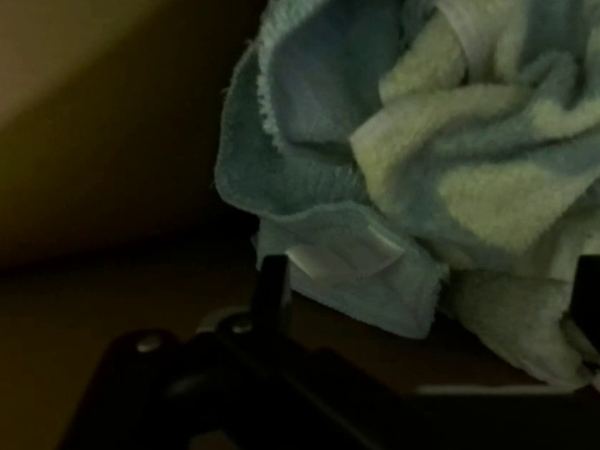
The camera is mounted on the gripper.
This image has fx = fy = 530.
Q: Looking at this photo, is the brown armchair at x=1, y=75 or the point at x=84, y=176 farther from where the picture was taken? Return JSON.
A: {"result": "point at x=84, y=176"}
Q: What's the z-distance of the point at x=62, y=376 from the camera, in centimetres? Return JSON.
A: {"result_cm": 17.3}
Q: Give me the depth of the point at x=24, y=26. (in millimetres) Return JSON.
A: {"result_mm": 166}
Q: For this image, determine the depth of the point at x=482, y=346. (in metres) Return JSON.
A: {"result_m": 0.231}
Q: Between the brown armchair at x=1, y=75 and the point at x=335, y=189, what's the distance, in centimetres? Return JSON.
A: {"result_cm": 12.6}
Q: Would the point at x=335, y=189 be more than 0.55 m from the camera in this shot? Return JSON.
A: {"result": false}
